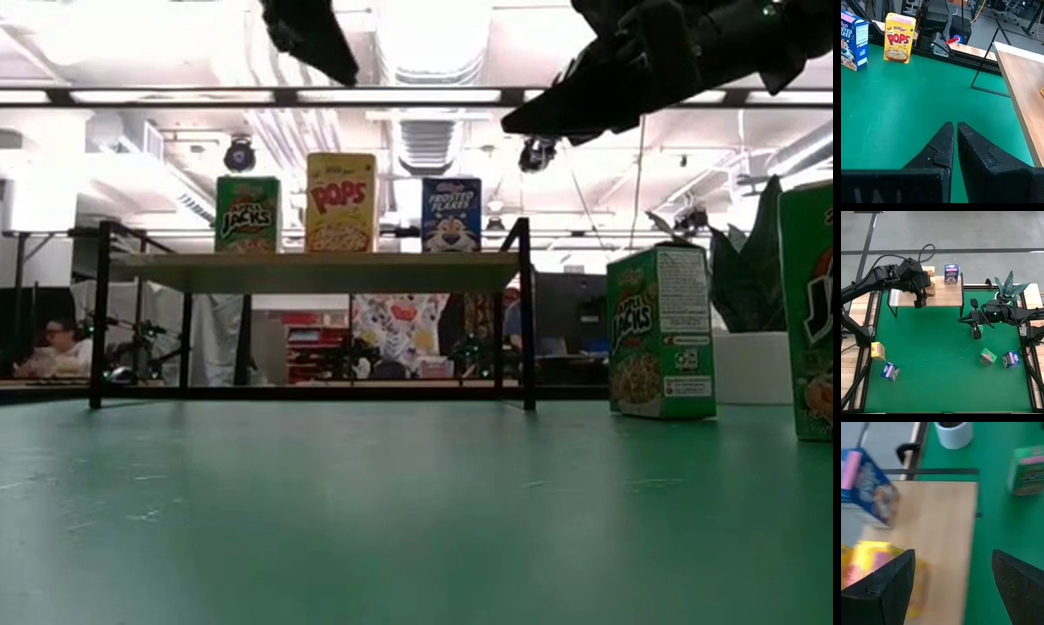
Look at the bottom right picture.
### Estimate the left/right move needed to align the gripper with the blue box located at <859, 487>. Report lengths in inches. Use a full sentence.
The side offset from the fingertips to the blue box located at <859, 487> works out to 4.3 in left.

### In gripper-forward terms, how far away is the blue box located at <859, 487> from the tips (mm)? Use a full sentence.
Along the gripper's pointing direction, the blue box located at <859, 487> lies ahead of the fingertips by 137 mm.

